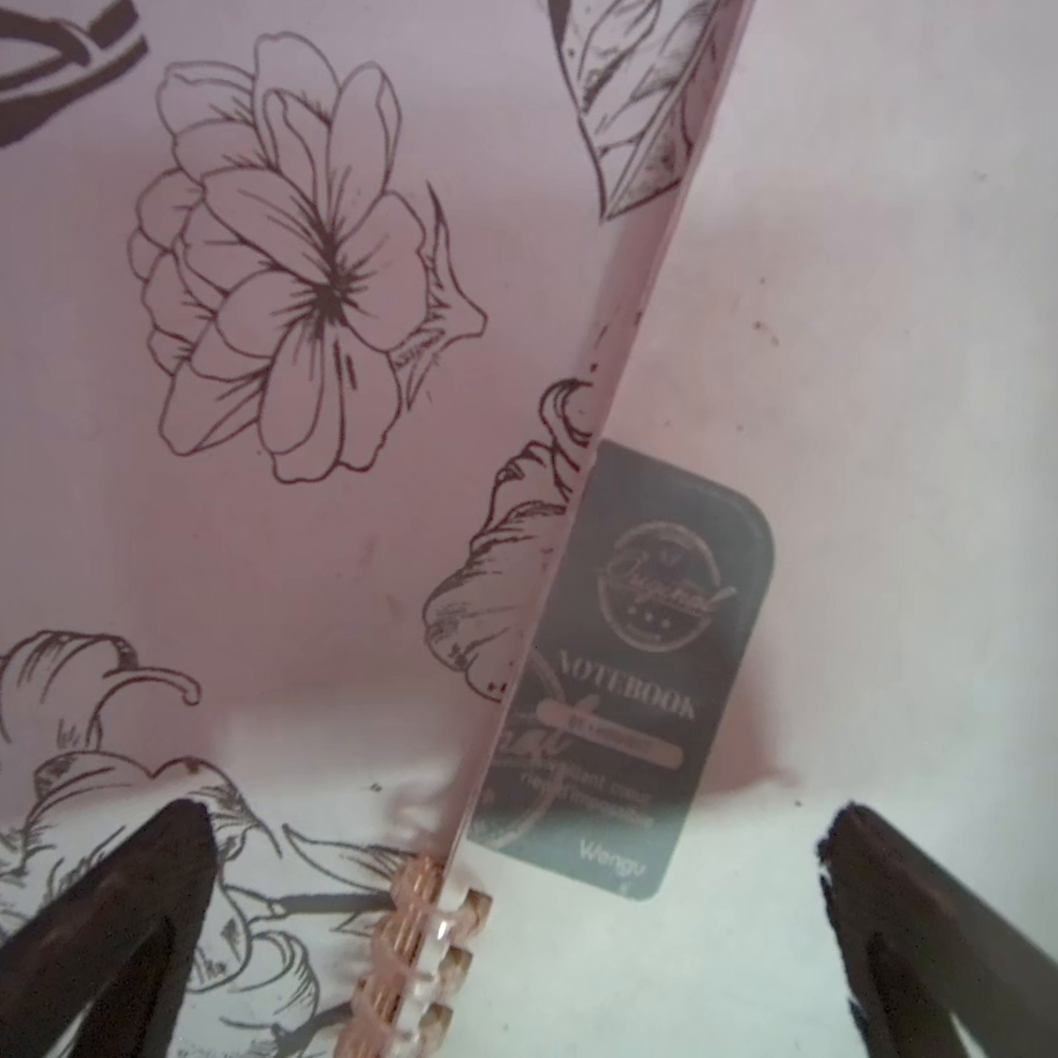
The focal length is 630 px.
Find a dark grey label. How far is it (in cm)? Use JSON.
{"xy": [619, 699], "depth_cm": 10.3}
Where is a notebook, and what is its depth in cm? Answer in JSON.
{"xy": [154, 248], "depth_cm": 9.8}
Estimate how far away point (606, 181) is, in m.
0.103
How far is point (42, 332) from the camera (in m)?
0.097
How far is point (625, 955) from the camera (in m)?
0.106
